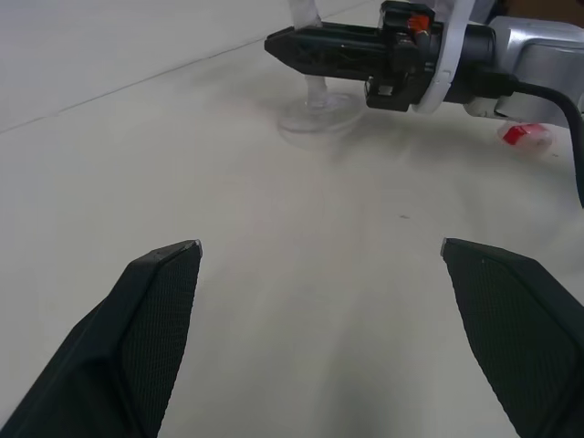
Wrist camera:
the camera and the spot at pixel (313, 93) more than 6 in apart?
Yes
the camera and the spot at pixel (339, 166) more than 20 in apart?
No
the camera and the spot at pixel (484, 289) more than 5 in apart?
No
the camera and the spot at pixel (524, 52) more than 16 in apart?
No
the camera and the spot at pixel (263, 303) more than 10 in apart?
No
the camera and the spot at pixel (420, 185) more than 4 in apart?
Yes
